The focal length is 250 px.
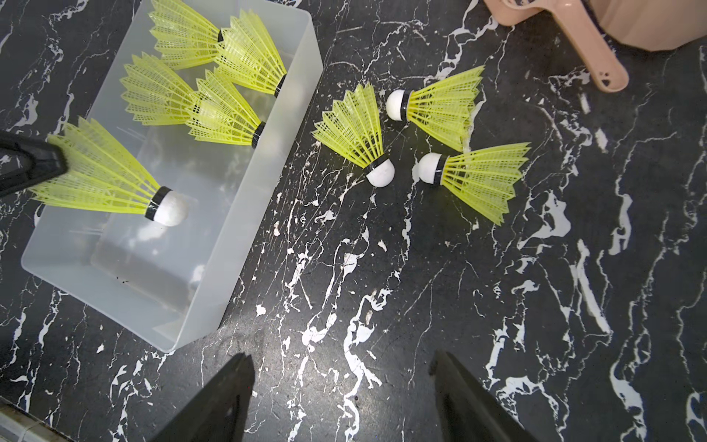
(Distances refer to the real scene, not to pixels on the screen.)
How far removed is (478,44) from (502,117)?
76 millimetres

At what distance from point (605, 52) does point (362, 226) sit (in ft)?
0.82

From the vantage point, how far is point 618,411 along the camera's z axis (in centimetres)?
20.1

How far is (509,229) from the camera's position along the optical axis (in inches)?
8.90

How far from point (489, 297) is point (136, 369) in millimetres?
357

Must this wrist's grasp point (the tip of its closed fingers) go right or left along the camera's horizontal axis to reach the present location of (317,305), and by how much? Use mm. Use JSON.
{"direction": "left", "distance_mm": 26}

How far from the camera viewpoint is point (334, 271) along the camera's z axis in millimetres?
242

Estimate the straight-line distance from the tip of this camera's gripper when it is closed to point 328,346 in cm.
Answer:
15.1

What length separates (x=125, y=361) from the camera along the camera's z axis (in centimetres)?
26.0

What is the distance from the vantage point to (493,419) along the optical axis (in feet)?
0.21

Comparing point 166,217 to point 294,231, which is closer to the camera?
point 166,217

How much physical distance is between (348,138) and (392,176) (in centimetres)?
5.1

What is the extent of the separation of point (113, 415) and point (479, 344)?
0.37 meters

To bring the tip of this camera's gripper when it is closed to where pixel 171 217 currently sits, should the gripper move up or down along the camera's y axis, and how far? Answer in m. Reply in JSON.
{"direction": "up", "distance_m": 0.055}

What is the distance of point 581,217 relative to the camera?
22.0 centimetres

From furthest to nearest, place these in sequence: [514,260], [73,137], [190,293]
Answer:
1. [190,293]
2. [514,260]
3. [73,137]

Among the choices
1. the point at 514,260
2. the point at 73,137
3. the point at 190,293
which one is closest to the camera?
the point at 73,137

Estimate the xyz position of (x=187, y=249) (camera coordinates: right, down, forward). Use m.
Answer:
(-0.165, 0.025, 0.262)

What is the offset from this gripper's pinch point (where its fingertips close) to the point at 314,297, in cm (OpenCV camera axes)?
(-2.9, 1.6, 14.6)

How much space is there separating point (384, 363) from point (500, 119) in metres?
0.24

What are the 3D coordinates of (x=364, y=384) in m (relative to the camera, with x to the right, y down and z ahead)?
(0.020, 0.137, 0.227)

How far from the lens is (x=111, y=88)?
0.24m

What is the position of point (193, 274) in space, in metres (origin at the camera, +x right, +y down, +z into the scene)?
(-0.156, 0.049, 0.258)

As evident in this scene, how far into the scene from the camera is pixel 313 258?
246 millimetres

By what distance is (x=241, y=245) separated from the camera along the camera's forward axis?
0.772 feet

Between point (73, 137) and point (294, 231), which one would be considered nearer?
point (73, 137)
